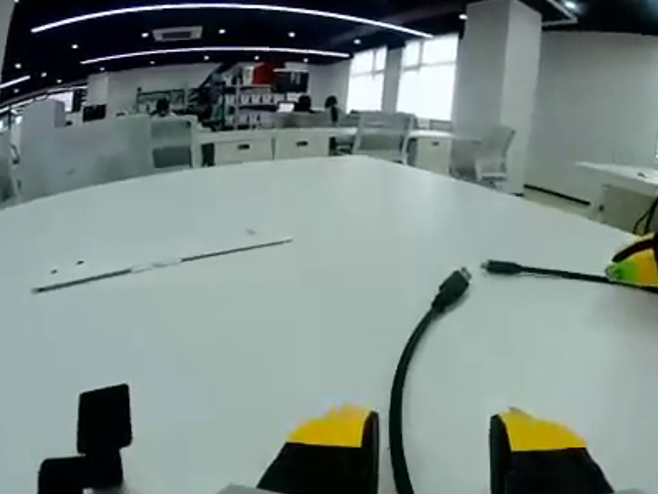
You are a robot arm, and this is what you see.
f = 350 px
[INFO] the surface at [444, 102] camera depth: 5.86 meters
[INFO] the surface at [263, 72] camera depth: 6.82 meters
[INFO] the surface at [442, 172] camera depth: 3.03 meters
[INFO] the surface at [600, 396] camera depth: 0.14 meters
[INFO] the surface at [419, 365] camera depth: 0.19 meters
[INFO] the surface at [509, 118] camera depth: 3.80 meters
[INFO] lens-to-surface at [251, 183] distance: 0.69 meters
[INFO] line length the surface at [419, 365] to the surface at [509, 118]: 4.54 meters
